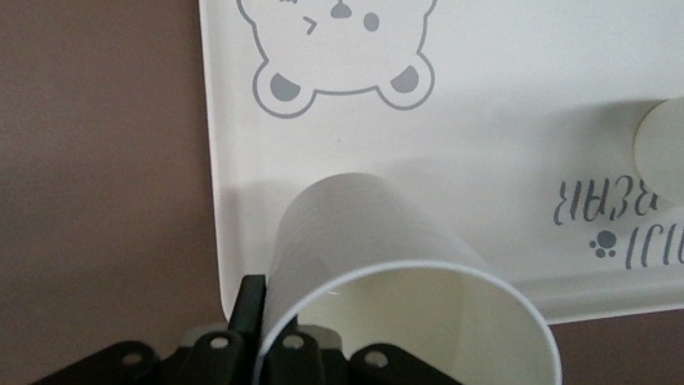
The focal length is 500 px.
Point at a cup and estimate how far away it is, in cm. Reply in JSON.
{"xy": [365, 269], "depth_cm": 12.2}
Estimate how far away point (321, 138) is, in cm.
25.3
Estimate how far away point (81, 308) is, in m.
0.244
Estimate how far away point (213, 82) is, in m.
0.245
